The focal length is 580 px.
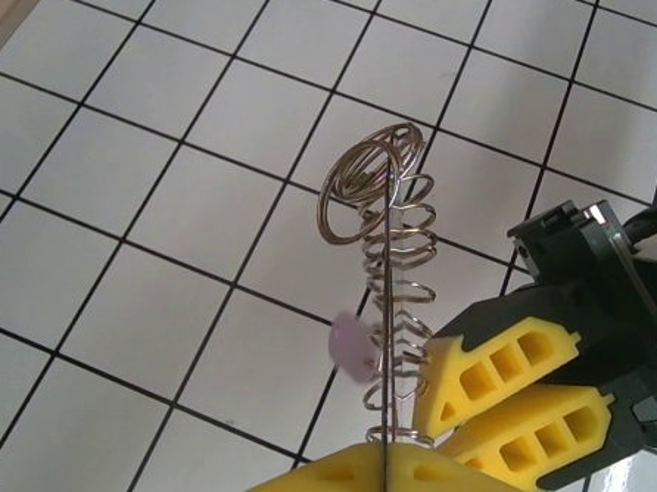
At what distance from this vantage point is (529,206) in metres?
0.486

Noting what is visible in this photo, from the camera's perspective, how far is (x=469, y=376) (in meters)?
0.199

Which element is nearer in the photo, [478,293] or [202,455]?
[202,455]

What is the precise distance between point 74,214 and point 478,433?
40.6 centimetres

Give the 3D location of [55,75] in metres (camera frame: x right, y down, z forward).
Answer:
(-0.246, -0.154, 0.550)

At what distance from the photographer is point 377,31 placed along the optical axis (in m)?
0.560

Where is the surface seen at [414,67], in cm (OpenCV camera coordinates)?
(8.1, -16.7, 54.3)

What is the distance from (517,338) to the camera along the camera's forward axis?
0.625ft

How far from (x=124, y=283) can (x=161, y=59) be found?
0.713 ft

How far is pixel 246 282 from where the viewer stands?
0.469 m

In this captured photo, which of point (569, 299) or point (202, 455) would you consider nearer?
point (569, 299)

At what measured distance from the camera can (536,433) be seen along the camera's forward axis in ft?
0.641

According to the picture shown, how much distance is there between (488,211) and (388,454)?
1.400ft

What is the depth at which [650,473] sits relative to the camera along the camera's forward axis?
0.401 m

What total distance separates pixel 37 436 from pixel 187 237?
0.593 ft

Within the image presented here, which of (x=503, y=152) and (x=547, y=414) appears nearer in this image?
(x=547, y=414)

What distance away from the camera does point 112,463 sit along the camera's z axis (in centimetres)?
42.2
